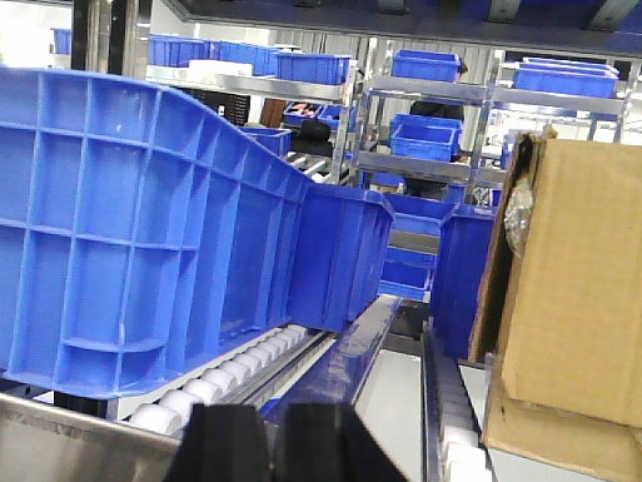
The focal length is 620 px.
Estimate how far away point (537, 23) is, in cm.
95.7
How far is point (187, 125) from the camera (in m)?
0.351
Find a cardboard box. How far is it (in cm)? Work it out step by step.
Pixel: (576, 312)
Opposite edges: (571, 140), (571, 468)
Size in the image = 468 - 140 = 328 px
Real size ~ 20.0 cm
Distance from the camera = focal length * real size / size in the image = 620 * 20.0 / 328 = 37.8 cm
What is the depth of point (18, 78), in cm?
33.1
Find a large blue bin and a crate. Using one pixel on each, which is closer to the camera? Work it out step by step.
Large blue bin: at (467, 225), depth ~ 69.8 cm
Crate: at (66, 247), depth ~ 33.5 cm
Depths: 33.5 < 69.8
Closer to the camera: crate
